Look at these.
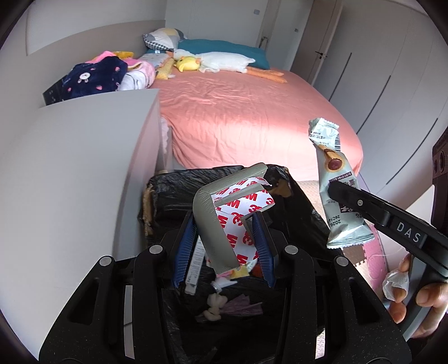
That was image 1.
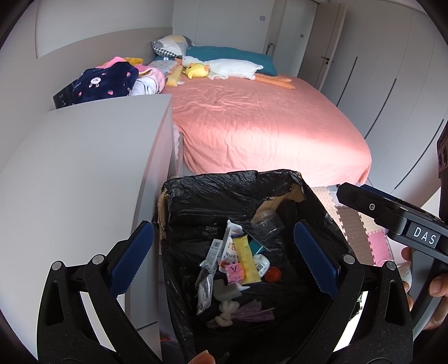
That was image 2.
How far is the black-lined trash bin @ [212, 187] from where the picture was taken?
35.6 centimetres
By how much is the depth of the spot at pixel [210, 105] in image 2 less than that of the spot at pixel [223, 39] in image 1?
122.2 centimetres
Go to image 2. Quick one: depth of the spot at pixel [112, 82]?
44.8 centimetres
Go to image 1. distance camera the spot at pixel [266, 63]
159.6 centimetres
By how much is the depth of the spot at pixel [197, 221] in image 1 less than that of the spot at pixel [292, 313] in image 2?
22.5 centimetres
